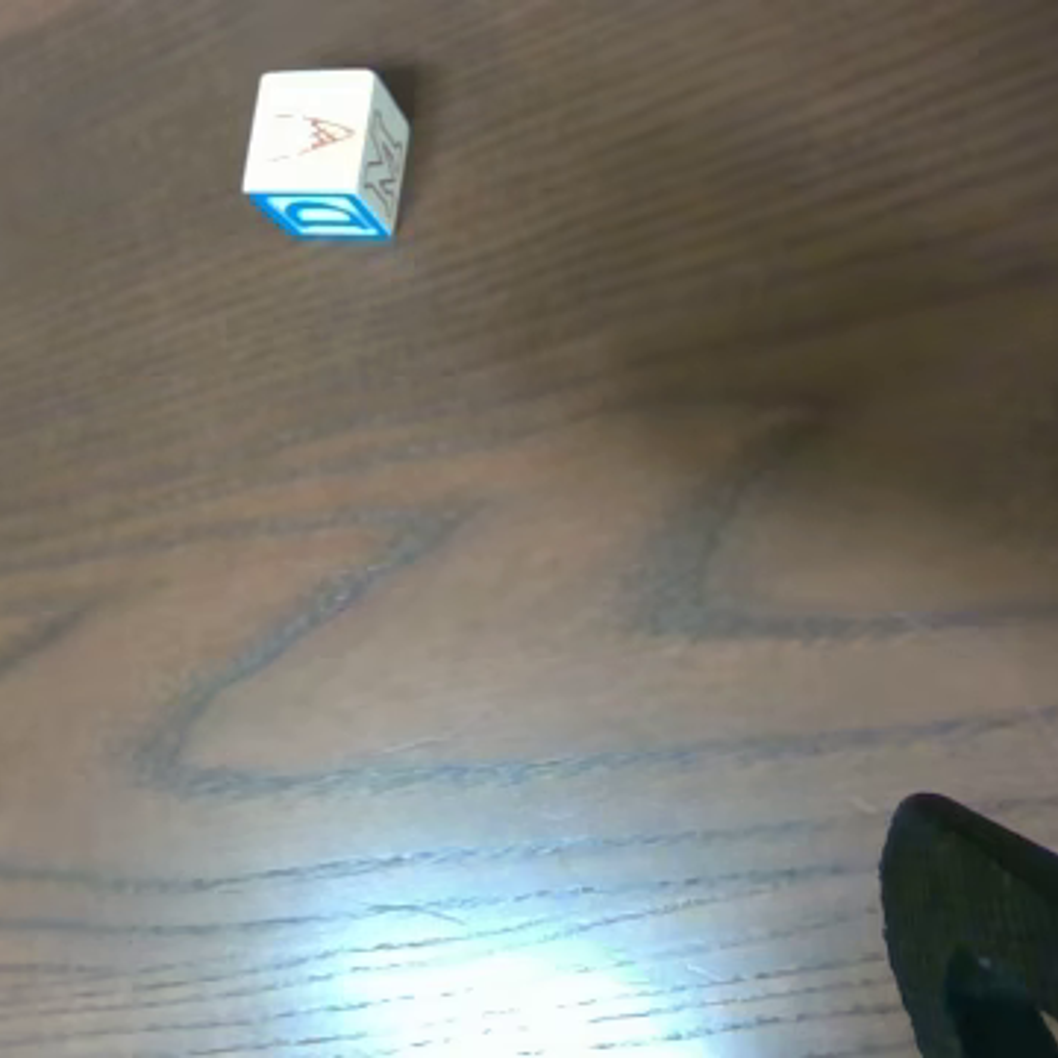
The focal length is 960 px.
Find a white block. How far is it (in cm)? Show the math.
Location: (327, 160)
Edge pixels: (321, 235), (331, 70)
Size in the image = √((331 - 321)² + (235 - 70)²) = 165 px
True size ≈ 3.8 cm
Depth = focal length · true size / size in the image = 960 · 3.8 / 165 = 22.1 cm
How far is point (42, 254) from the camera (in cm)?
28.2
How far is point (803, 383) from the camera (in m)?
0.211
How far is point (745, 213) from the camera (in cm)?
21.9
